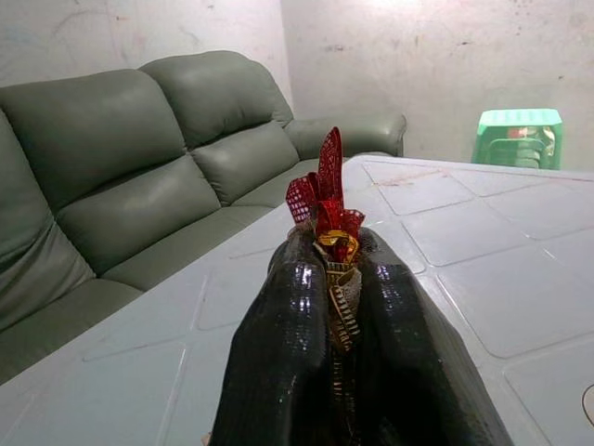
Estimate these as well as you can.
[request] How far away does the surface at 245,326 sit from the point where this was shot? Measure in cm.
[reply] 6.3 centimeters
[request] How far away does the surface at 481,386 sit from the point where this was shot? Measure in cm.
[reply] 6.1 centimeters
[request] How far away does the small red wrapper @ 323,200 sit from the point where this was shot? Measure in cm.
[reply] 9.0 centimeters
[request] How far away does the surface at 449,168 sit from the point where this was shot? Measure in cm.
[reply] 61.6 centimeters
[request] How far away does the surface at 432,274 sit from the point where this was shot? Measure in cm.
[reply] 36.5 centimeters
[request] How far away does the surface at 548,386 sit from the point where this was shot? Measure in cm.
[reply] 23.9 centimeters
